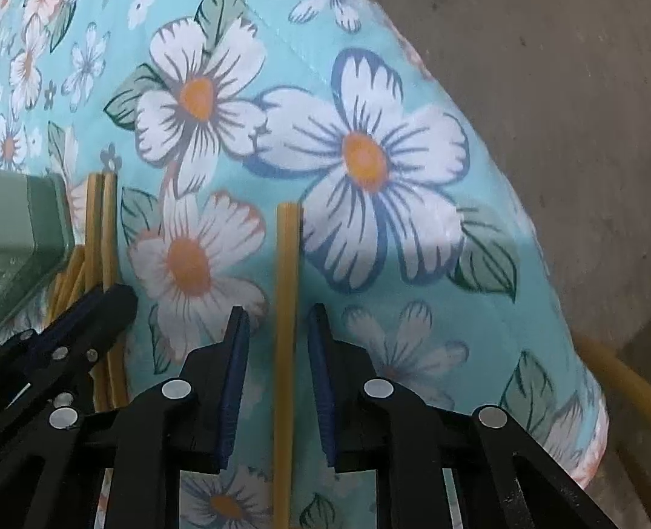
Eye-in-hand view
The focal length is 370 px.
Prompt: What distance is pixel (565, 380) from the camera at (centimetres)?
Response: I'd say 10.5 centimetres.

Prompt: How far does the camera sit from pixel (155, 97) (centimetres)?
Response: Approximately 12.7 centimetres.

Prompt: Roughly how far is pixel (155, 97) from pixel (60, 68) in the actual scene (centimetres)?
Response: Approximately 9.2 centimetres.

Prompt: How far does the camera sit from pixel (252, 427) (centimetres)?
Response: That's 12.9 centimetres.

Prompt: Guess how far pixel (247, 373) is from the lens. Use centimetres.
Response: Somewhere near 12.7 centimetres.

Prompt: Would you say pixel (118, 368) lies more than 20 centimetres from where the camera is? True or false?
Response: false

